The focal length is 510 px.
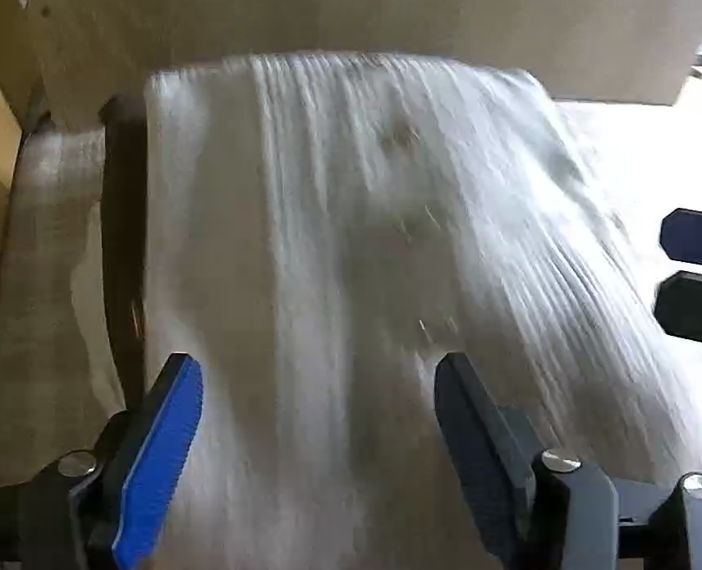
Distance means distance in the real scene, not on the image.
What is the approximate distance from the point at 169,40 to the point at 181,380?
0.309 m

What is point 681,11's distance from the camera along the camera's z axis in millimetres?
351

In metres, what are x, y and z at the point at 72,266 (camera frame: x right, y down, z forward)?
(-0.154, -0.007, 0.252)

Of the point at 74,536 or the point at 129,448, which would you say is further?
the point at 129,448

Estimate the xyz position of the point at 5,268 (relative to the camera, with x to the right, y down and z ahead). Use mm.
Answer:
(-197, -4, 242)

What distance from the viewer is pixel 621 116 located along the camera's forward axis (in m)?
0.402

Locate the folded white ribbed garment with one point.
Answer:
(367, 288)

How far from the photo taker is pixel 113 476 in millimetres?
69

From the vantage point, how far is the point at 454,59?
1.218ft

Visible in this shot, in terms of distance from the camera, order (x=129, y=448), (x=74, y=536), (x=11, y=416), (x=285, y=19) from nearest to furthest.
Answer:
1. (x=74, y=536)
2. (x=129, y=448)
3. (x=11, y=416)
4. (x=285, y=19)

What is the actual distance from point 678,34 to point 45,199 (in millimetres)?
548

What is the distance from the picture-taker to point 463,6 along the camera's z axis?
337 mm

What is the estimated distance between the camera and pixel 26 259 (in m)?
0.248

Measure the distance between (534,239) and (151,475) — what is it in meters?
0.133

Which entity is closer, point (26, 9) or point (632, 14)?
point (26, 9)

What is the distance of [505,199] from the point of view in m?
0.167

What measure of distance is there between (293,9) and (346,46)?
0.051 metres

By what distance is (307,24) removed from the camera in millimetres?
332
